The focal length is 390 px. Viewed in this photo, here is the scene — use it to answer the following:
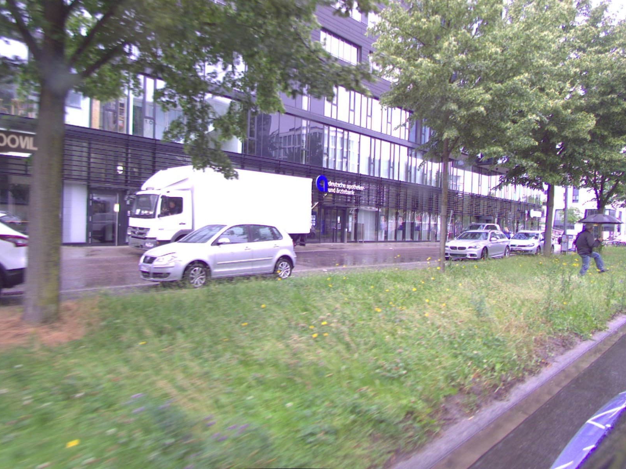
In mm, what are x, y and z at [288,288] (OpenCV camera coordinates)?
(-450, 960, 7189)

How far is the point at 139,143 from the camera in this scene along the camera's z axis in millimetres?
17946

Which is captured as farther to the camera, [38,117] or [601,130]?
[601,130]

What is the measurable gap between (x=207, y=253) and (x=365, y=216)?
76.4ft

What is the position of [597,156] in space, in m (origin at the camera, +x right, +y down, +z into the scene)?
(10.76, -2.86, 15.43)

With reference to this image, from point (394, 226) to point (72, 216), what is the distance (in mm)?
24197

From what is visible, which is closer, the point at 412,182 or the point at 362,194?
the point at 362,194

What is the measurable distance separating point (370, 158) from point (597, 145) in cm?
2099

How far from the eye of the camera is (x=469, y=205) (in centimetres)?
4069

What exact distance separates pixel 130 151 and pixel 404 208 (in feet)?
70.2

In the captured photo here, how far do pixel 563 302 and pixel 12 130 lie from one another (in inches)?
696

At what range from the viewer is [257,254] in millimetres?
9155

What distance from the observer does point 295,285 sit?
7545mm

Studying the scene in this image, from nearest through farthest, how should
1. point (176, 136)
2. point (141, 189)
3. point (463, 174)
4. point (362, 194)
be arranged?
point (176, 136) → point (141, 189) → point (362, 194) → point (463, 174)

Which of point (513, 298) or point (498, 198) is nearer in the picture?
point (513, 298)

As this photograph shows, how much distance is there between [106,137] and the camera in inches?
667

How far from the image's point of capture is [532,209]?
2089 inches

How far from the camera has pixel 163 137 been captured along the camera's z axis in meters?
6.61

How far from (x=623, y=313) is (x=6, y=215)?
62.9ft

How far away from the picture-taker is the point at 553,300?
6158 millimetres

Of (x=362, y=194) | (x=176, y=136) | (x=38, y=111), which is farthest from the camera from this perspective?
(x=362, y=194)

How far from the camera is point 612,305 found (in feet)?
24.8

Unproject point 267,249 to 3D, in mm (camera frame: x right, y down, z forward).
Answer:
(-1101, 358, 9402)
